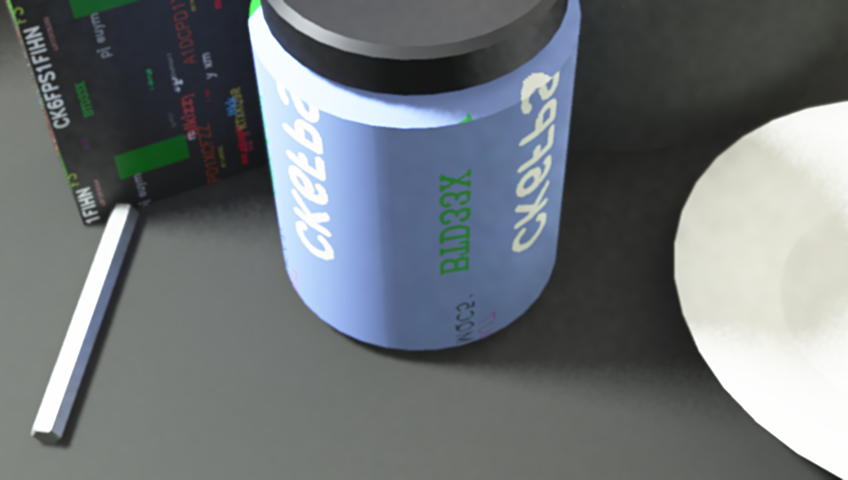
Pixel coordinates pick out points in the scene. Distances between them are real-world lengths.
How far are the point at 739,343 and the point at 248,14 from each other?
165 mm

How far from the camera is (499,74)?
0.974 feet

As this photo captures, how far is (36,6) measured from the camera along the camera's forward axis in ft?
1.114

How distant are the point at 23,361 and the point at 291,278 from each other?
80 millimetres

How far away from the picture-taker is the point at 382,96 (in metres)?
0.298

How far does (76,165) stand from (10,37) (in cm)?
10.1

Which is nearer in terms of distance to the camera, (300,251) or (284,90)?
(284,90)

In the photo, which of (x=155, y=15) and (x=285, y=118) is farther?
(x=155, y=15)

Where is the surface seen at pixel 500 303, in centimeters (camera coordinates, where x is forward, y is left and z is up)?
(36.1, -2.1, -1.8)

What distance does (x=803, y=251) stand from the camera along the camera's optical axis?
0.389m

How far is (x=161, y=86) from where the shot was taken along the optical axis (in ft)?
1.236

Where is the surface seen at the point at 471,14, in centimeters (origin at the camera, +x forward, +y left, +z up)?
(29.2, -1.1, 5.0)

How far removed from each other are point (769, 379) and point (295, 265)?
0.439 feet

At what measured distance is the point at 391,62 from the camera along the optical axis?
28.7 centimetres

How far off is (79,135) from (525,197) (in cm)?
13.4

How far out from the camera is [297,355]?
0.373 meters

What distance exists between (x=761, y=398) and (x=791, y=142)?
9.7 centimetres

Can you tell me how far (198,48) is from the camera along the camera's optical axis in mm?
372

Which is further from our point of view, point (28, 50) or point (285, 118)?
point (28, 50)

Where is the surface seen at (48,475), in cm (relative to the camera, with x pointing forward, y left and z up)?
(34.9, 10.0, -6.3)

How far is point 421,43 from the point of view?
0.286m
